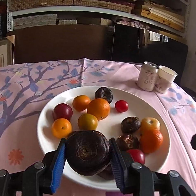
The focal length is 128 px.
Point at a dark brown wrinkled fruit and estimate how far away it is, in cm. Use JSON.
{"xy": [87, 152], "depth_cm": 10.4}
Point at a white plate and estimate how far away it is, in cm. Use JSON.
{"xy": [157, 158], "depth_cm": 18.5}
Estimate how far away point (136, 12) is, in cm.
87.4
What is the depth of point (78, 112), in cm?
28.6
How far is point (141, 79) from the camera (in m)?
0.40
